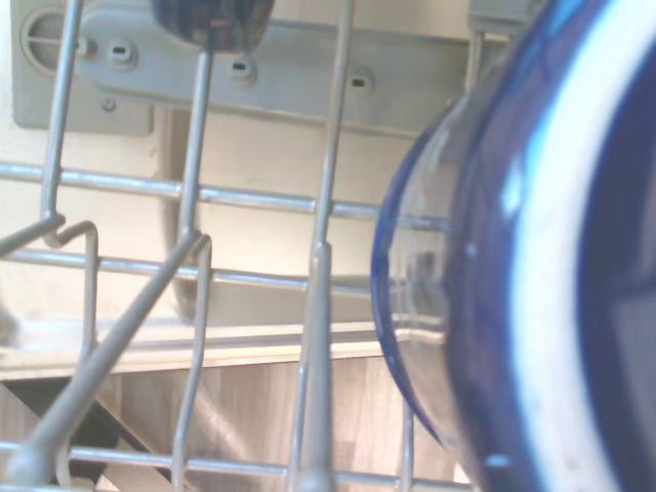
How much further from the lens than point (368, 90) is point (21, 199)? 22.6 cm.
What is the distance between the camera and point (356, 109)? 17.9 cm.
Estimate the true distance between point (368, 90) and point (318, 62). 1.7 cm.
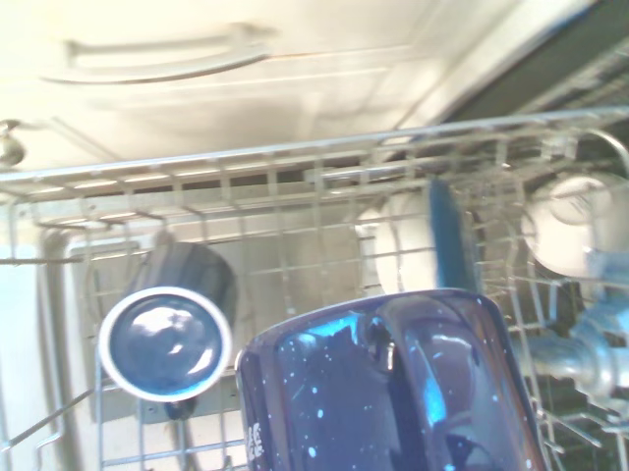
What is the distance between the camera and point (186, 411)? 43.4 cm.
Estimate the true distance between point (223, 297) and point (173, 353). 5.3 cm.
